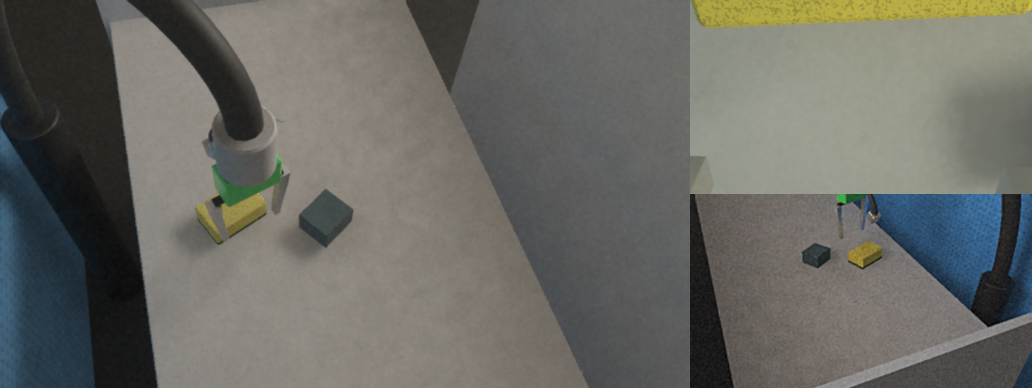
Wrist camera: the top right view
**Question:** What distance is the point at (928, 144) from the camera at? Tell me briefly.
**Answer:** The point at (928, 144) lies at roughly 7.2 in from the camera.

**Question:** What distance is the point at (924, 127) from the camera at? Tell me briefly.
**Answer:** The point at (924, 127) lies at roughly 6.9 in from the camera.

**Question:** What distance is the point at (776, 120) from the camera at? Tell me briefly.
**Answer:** The point at (776, 120) lies at roughly 7.0 in from the camera.

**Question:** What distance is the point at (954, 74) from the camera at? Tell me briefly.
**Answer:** The point at (954, 74) lies at roughly 6.3 in from the camera.

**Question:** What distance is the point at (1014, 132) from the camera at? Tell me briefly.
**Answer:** The point at (1014, 132) lies at roughly 6.9 in from the camera.

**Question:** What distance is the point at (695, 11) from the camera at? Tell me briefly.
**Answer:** The point at (695, 11) lies at roughly 4.4 in from the camera.

